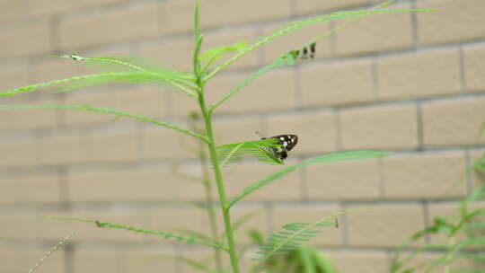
depth from camera for the black and white butterfly @ (284, 144)
Use centimeters. Don't use digits.
Answer:
fifty-five centimetres
Checking: how far is the serrated leaf @ (308, 162) from my camera right now? Use centimeters. Don't use digits.
Answer:
fifty-two centimetres
How far back from the lens is the green leaf @ (303, 26)? Use centimeters. Don't use digits.
Answer:
fifty-one centimetres
Judging from the image, how far is the green leaf @ (303, 26) from the black and white butterfly @ (284, 144)? Use centimeters. Don't use digits.
Answer:
eight centimetres
